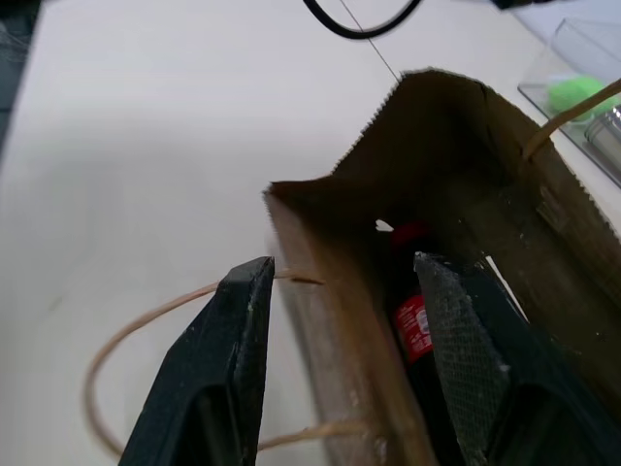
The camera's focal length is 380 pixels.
Which has more distance from the camera: the spot at (532, 210) or the spot at (72, 193)? Tell me briefly. -> The spot at (72, 193) is further.
Distance, the spot at (29, 297) to the spot at (63, 191)? Tell me briefly. -> 7.6 cm or so.
Can you tell if the spot at (29, 297) is more than 9 cm away from the camera? Reply YES or NO. -> YES.
